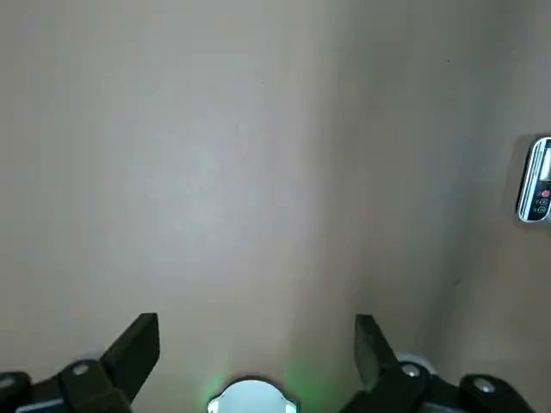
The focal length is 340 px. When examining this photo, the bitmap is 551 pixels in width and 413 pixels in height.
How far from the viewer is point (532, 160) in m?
0.56

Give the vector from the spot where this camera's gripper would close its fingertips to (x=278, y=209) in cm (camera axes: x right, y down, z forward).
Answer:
(1.1, -5.4, 43.8)

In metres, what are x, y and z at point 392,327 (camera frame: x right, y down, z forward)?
(0.229, 0.232, 0.662)

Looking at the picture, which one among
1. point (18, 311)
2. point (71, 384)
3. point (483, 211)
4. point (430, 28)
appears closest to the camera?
point (71, 384)

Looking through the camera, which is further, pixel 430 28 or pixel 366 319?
pixel 430 28

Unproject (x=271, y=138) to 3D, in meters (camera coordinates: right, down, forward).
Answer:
(-0.009, -0.121, 0.560)

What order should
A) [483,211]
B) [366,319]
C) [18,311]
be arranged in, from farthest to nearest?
[18,311] > [483,211] > [366,319]

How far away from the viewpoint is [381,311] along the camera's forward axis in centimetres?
65.2

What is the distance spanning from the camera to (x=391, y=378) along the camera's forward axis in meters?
0.10

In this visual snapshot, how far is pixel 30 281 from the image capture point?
0.63m

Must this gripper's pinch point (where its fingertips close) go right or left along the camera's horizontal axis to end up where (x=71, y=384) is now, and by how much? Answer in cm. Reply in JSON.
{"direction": "left", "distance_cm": 4.8}

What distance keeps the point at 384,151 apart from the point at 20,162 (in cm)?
62.3

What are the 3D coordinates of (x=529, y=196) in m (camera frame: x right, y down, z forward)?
(0.436, -0.025, 0.572)

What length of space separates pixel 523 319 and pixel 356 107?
1.770ft

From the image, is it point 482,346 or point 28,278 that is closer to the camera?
point 28,278

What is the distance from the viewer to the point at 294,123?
21.78 inches

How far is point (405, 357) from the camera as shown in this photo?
681 millimetres

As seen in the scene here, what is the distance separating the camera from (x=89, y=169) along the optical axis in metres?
0.57

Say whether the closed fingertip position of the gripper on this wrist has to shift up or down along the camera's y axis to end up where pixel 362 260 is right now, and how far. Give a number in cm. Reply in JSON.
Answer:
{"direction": "down", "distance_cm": 4.1}

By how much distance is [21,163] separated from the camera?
0.57 m

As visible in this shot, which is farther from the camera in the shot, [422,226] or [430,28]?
[422,226]

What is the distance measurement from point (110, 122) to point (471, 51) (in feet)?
1.95

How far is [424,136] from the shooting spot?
22.08 inches

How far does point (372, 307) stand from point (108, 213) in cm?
52.4

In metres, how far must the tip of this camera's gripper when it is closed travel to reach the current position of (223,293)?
0.50

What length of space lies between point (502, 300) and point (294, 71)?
58.6 cm

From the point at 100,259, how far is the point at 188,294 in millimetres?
175
